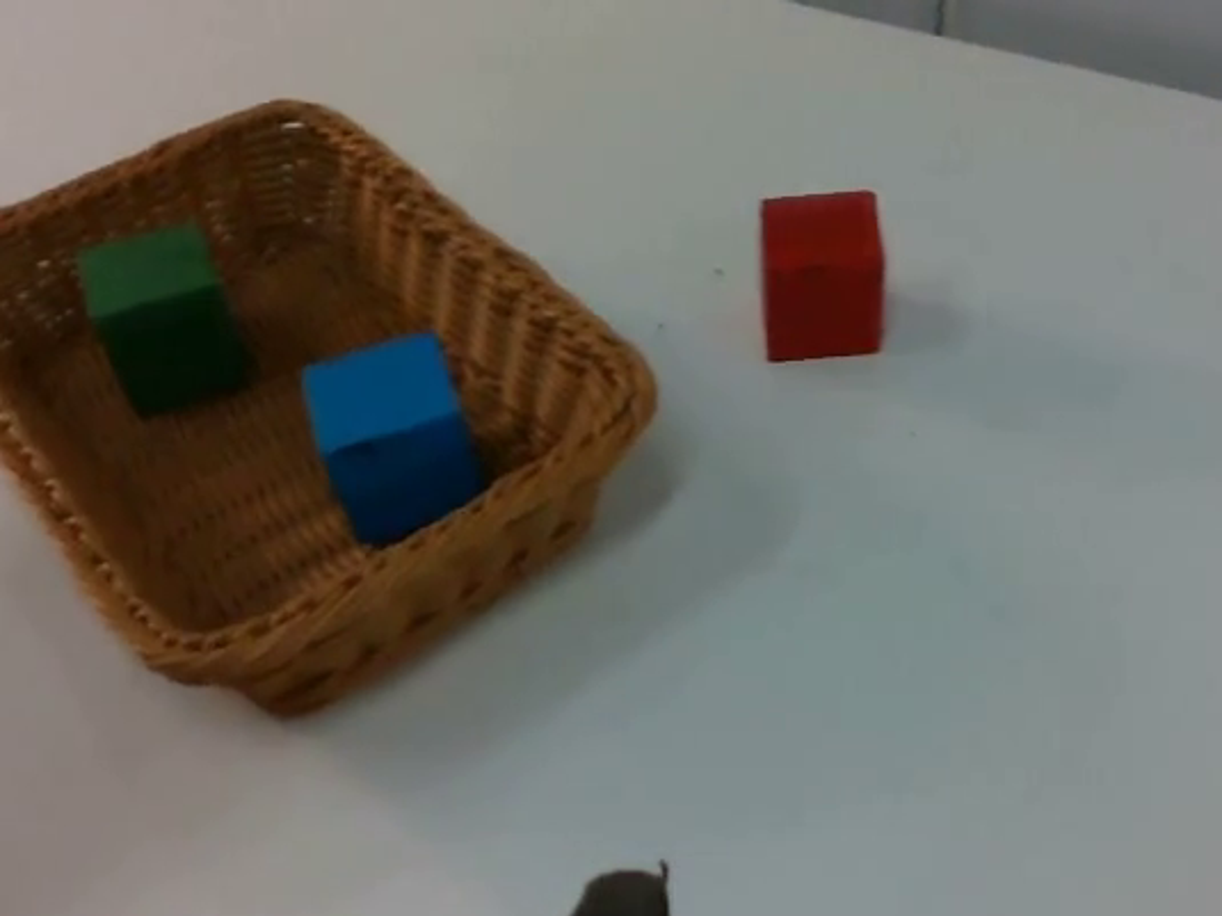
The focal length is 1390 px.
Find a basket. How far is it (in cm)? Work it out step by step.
Position in the image: (199, 526)
Opposite edges: (51, 532), (502, 242)
Apparent span = sqrt((502 - 51)^2 + (532 - 242)^2) = 536 px
Physical span: about 19.8 cm
Distance = focal length * physical span / apparent span = 1390 * 19.8 / 536 = 51.3 cm
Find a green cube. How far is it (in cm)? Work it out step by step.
Position in the image: (161, 314)
Opposite edges: (132, 238), (194, 403)
Apparent span = sqrt((194 - 132)^2 + (403 - 238)^2) = 176 px
Physical span: about 6.9 cm
Distance = focal length * physical span / apparent span = 1390 * 6.9 / 176 = 54.5 cm
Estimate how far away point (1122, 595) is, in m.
0.498
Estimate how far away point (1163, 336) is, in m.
0.588
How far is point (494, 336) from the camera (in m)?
0.553
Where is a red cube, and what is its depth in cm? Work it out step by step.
Position in the image: (818, 238)
Opposite edges: (821, 195), (825, 355)
Apparent span = sqrt((825 - 821)^2 + (355 - 195)^2) = 160 px
Physical span: about 6.5 cm
Distance = focal length * physical span / apparent span = 1390 * 6.5 / 160 = 56.5 cm
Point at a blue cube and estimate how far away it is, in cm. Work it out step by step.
Position in the image: (394, 439)
Opposite edges: (325, 463), (461, 417)
Apparent span = sqrt((461 - 325)^2 + (463 - 417)^2) = 144 px
Physical span: about 4.9 cm
Distance = focal length * physical span / apparent span = 1390 * 4.9 / 144 = 47.3 cm
